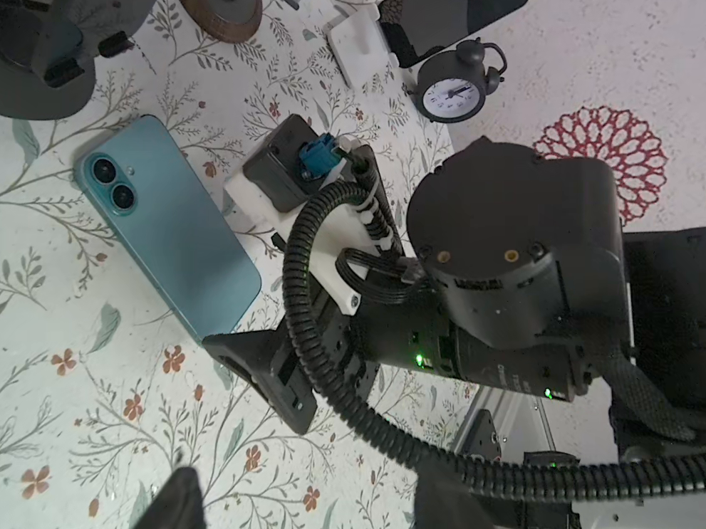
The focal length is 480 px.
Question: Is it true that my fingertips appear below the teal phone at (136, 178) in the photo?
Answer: Yes.

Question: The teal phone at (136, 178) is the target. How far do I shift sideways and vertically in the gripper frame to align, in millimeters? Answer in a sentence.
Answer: It's 113 millimetres to the left and 30 millimetres down in the gripper's frame.

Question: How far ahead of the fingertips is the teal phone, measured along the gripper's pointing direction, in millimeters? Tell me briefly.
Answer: The teal phone: 228 millimetres.

